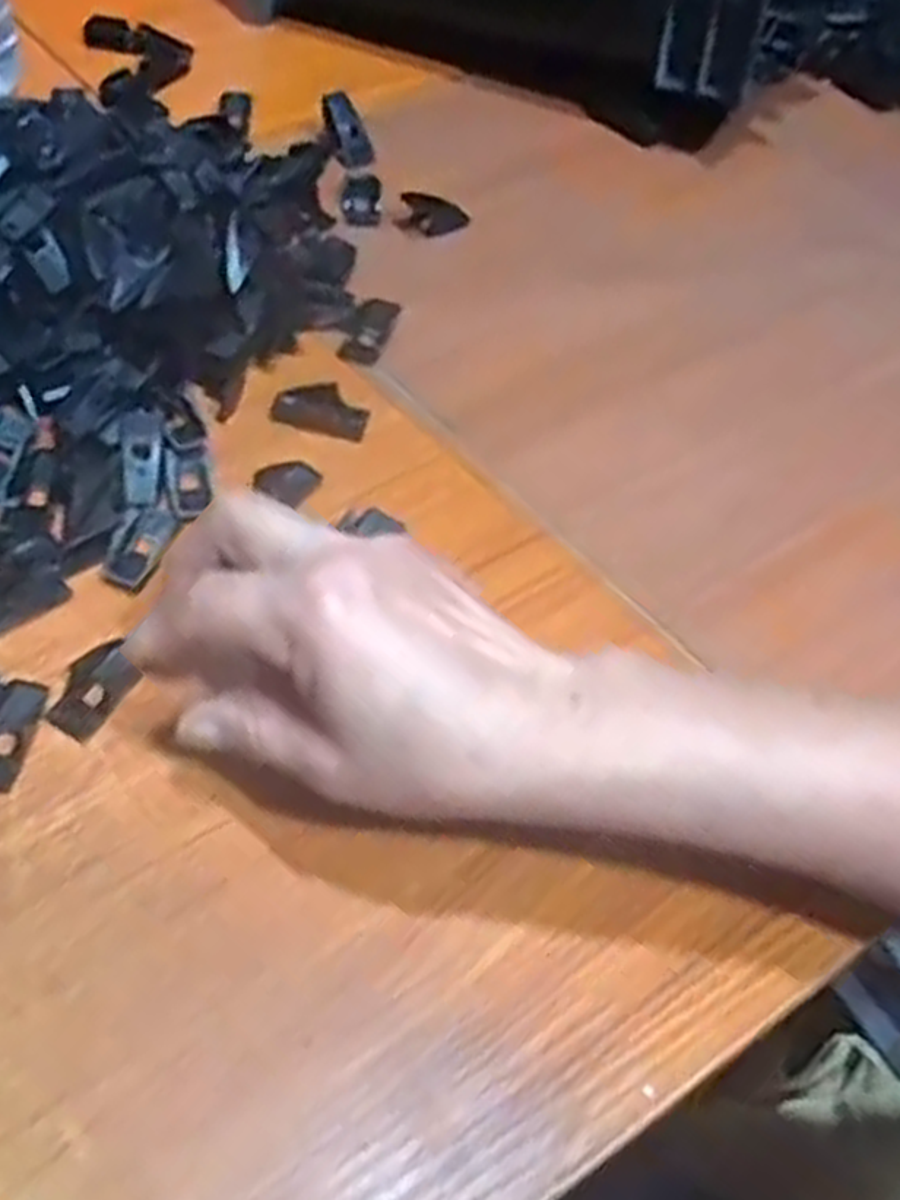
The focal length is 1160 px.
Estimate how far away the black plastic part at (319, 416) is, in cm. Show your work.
Edges: (275, 397), (369, 418)
Real size ≈ 4.2 cm
Size in pixels = sqrt((369 - 275)^2 + (418 - 397)^2) = 96 px
Depth = focal length * real size / size in pixels = 1160 * 4.2 / 96 = 50.8 cm
